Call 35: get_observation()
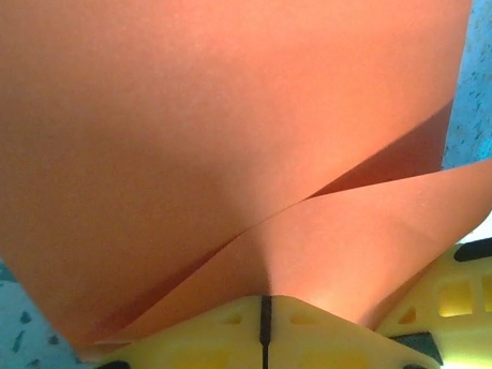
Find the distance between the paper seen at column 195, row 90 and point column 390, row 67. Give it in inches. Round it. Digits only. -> 2
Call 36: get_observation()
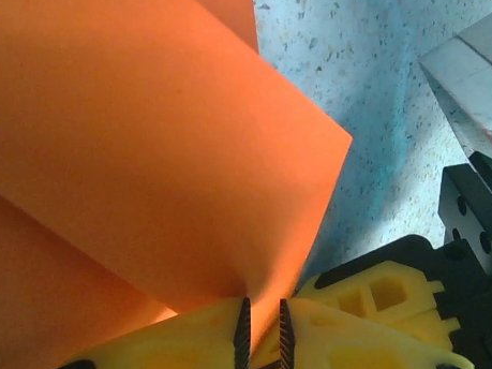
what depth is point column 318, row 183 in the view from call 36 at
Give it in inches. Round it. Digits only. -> 4
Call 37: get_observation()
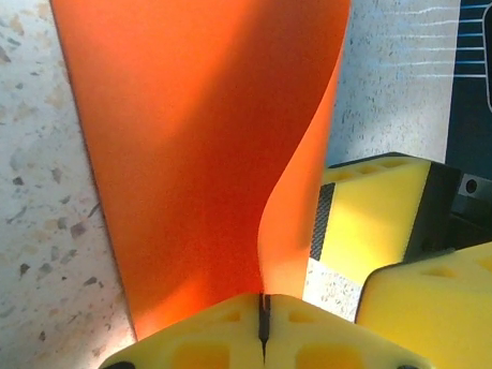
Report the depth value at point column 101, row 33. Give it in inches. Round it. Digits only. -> 3
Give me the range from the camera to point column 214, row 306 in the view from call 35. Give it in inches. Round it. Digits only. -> 3
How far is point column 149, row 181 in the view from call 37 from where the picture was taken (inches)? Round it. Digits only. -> 4
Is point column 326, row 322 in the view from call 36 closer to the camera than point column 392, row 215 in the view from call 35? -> Yep
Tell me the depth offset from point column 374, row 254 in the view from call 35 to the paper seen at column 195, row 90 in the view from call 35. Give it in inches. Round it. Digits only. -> -2
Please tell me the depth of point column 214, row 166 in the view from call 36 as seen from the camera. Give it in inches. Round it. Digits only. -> 3
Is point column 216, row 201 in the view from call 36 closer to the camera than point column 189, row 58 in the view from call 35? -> Nope
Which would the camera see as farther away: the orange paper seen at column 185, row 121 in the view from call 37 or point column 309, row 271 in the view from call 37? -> point column 309, row 271 in the view from call 37
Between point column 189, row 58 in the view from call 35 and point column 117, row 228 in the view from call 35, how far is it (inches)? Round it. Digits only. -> 1
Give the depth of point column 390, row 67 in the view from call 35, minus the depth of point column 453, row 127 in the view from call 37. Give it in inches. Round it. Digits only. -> -20
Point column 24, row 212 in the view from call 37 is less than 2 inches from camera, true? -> Nope
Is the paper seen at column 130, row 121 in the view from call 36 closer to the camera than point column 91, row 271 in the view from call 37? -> Yep
